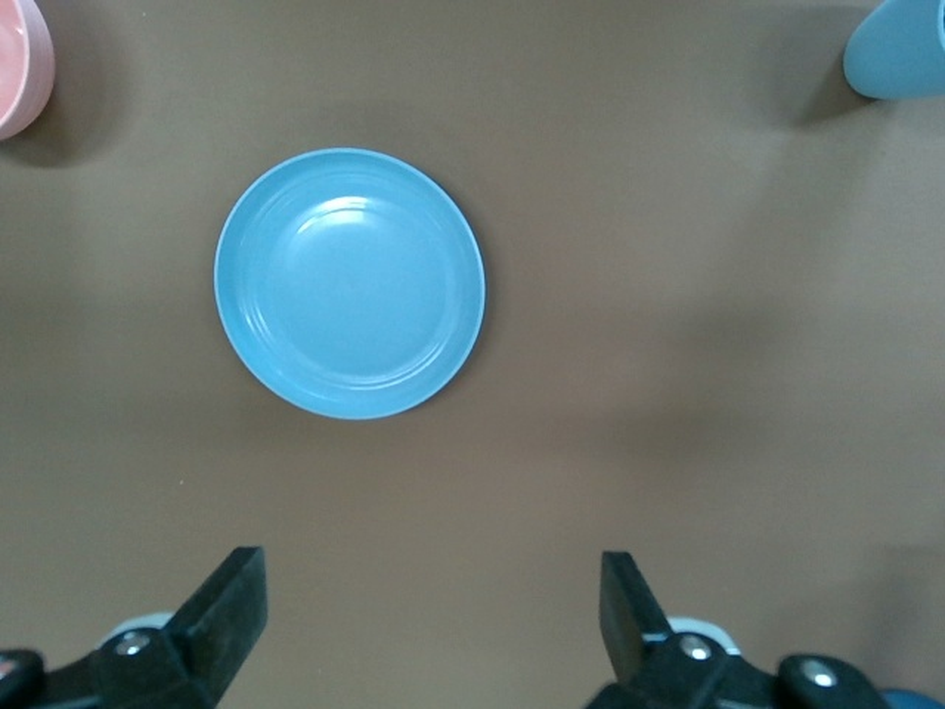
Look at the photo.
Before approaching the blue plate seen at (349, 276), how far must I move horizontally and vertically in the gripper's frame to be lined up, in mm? 83 millimetres to the left; 88 millimetres up.
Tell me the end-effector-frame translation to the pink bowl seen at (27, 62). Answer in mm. 271 millimetres to the left; 222 millimetres up; 225 millimetres forward.
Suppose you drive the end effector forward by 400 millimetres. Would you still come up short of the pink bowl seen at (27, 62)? No.
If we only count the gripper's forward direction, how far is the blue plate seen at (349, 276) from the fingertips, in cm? 28.5 centimetres.
